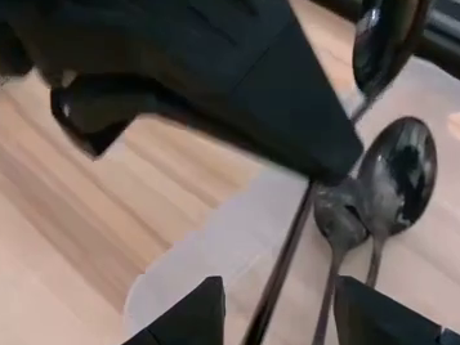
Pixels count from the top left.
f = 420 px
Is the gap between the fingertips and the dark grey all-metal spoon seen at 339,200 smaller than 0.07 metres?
no
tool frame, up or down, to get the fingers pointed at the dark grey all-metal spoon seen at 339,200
down
